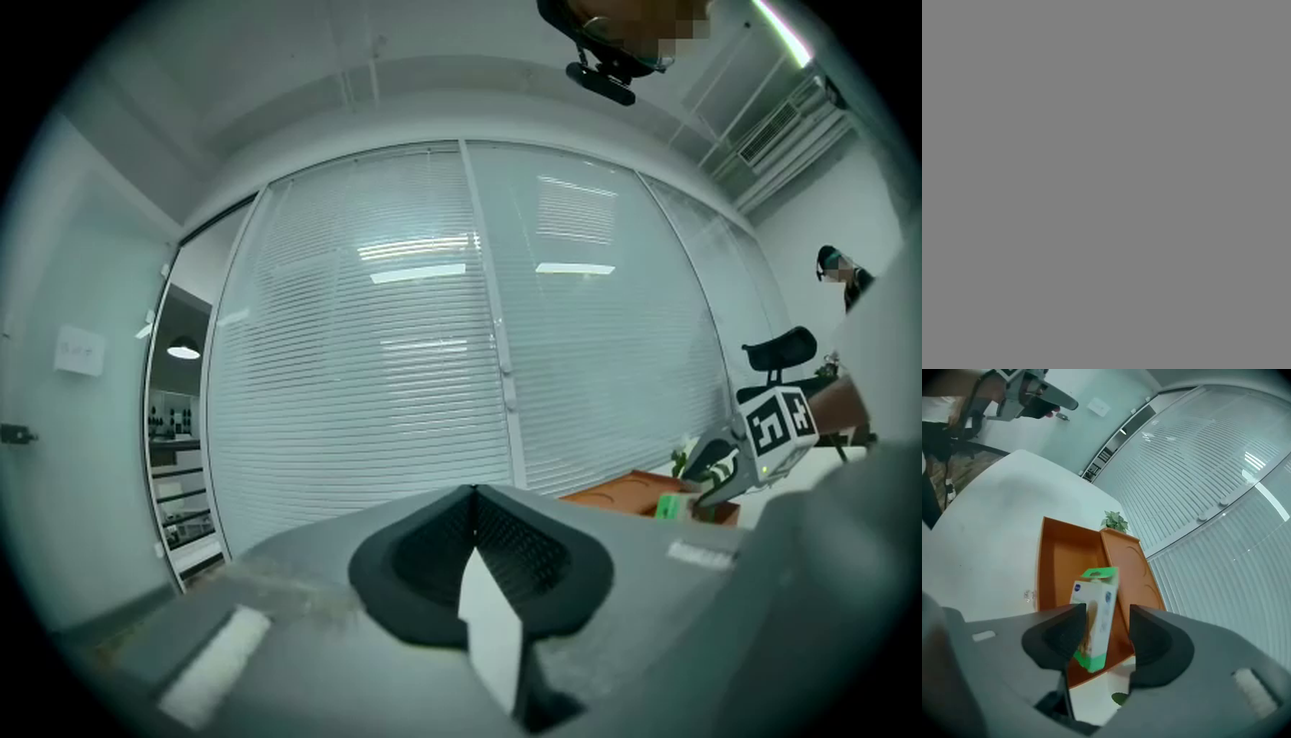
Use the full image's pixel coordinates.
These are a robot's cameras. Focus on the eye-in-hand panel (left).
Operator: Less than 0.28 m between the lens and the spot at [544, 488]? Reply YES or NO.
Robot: NO.
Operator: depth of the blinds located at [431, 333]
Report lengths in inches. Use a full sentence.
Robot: Measured from the camera, the blinds located at [431, 333] is 23.4 in away.
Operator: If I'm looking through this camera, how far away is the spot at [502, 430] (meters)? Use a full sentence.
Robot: The distance between the lens and the spot at [502, 430] is 0.551 m.
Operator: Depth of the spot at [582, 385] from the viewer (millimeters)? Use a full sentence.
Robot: Seen from the camera, the spot at [582, 385] lies at a depth of 582 mm.
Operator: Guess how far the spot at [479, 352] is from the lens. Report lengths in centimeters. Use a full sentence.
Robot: The spot at [479, 352] appears at a camera distance of 58.7 cm.
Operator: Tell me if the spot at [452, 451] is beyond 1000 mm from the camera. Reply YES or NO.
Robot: NO.
